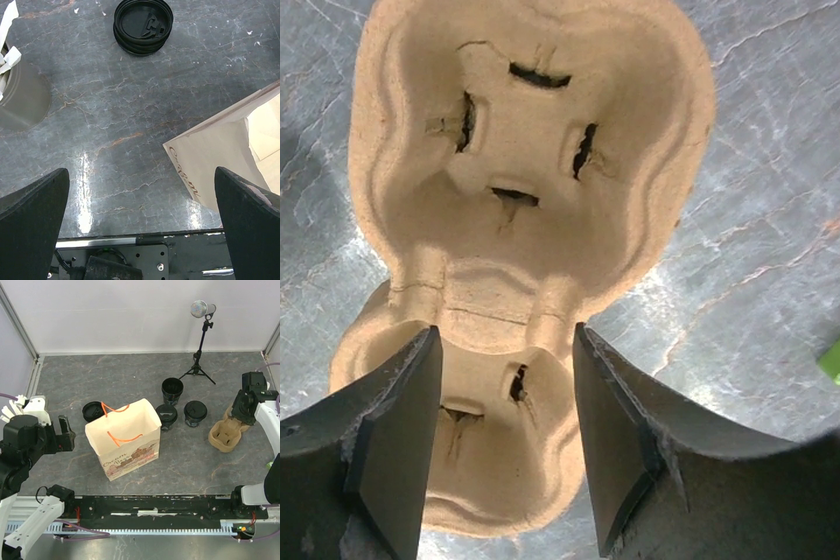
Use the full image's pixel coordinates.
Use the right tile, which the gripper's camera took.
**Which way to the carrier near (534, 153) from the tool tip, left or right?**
right

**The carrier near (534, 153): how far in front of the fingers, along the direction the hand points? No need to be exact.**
approx. 84 mm

